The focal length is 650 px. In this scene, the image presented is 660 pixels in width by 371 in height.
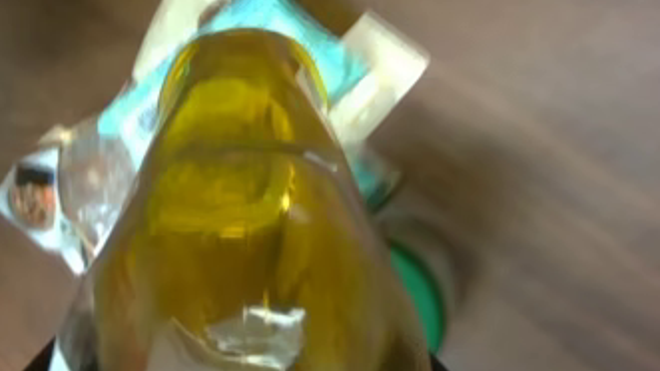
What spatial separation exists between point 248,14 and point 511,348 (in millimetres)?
210

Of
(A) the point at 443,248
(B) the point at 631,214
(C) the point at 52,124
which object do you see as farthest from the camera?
(C) the point at 52,124

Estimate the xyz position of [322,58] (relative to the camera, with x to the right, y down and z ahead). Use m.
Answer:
(-0.004, -0.064, 0.323)

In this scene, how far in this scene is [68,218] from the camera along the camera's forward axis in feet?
1.20

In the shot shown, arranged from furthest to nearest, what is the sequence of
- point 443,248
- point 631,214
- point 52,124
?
1. point 52,124
2. point 443,248
3. point 631,214

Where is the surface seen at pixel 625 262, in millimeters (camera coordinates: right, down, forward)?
(135, 34, 321)

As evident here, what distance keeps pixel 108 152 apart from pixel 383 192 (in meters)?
0.15

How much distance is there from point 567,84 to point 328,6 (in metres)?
0.13

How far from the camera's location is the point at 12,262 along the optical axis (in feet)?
1.39

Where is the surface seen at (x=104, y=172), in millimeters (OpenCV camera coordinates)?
(-128, -7, 357)

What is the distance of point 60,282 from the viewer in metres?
0.41

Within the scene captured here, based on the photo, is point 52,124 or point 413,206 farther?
point 52,124

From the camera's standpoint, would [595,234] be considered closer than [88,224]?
Yes

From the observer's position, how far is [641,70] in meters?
0.32

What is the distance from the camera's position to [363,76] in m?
0.34

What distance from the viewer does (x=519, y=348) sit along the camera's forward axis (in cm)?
33.6

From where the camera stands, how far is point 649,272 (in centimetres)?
31.8

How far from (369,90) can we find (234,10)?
0.08 metres

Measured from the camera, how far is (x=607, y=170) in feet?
1.05

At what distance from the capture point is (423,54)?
342 mm

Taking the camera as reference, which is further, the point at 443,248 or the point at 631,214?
the point at 443,248

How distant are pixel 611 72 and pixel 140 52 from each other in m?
0.24

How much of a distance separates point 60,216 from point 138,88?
10.0cm
